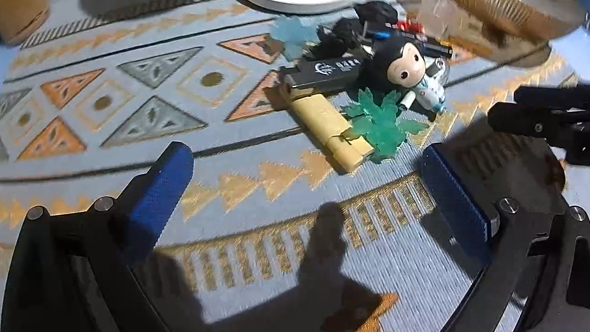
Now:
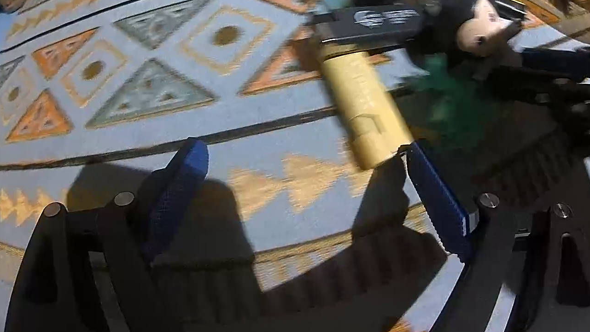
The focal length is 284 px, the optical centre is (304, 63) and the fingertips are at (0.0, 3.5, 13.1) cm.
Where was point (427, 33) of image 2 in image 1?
[365, 73]
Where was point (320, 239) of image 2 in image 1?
[288, 220]
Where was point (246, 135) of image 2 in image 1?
[231, 149]
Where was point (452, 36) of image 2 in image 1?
[384, 73]
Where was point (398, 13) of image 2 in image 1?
[346, 63]
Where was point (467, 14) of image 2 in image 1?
[395, 56]
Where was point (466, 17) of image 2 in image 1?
[394, 58]
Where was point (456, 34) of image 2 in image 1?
[387, 71]
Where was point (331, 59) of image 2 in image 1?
[295, 100]
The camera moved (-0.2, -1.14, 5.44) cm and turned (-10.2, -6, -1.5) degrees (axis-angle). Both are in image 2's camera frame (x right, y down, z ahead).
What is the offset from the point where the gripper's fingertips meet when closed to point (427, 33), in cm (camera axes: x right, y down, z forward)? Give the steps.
In image 1: (365, 73)
Lens distortion: too large to triangulate
Depth by eye ≈ 15.6 cm
Right of the camera ≈ 7.2 cm
Down from the camera ≈ -1.8 cm
Offset = (right, down, depth) - fingertips = (7.2, -1.8, 15.6) - (0.0, 3.5, 13.1) = (7.2, -5.3, 2.5) cm
Would the fingertips close on that exact spot? no
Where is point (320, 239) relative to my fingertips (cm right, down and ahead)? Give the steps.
In image 1: (288, 220)
Lens distortion: large, but it has little effect on this depth
Without the rotation = (288, 220) rotated by (10.2, 6, 1.5) degrees = (315, 159)
Parallax in y = 159 - 239 = -80 px
Pixels from centre = 159 - 63 = 96 px
Depth = (focal length · move down - pixels from centre · move ahead) / parallax = (284 · (-1.14) - 96 · 5.44) / (-80) = (-323.76 - 522.24) / (-80) = -846 / (-80) = 10.6 cm
Right of the camera ≈ 0.7 cm
Down from the camera ≈ 7.6 cm
Offset = (right, down, depth) - fingertips = (0.7, 7.6, 10.6) - (0.0, 3.5, 13.1) = (0.7, 4.1, -2.5) cm
Would the fingertips close on that exact spot? no
